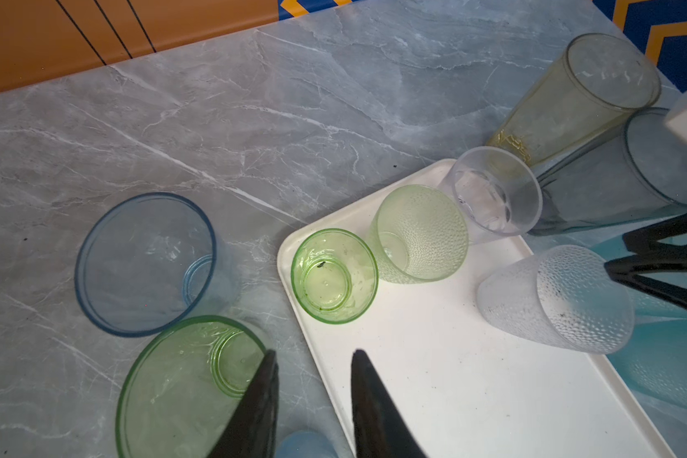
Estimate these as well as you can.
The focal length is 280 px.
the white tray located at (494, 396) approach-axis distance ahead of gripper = 10.6 centimetres
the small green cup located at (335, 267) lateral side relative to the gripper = right
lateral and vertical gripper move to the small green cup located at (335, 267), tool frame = right: 2.4 centimetres / down: 10.4 centimetres
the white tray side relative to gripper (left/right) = right
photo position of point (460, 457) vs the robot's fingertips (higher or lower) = lower
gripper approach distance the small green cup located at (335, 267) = 18.5 centimetres
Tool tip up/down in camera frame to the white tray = down
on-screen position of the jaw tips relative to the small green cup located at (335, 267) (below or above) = below
